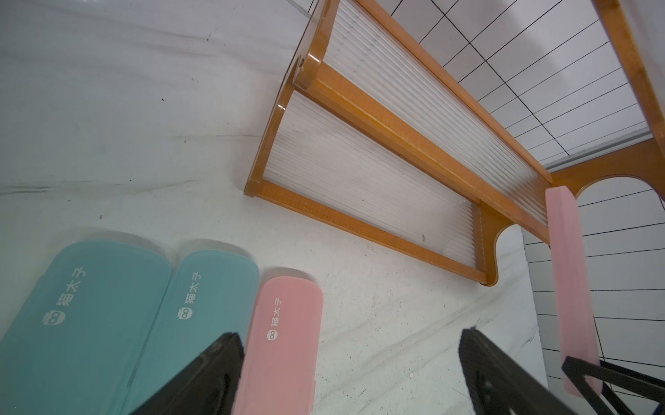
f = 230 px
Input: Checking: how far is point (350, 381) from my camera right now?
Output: Estimated at 286 mm.
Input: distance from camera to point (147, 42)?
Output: 258 mm.
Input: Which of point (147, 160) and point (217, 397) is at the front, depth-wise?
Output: Point (217, 397), it seems.
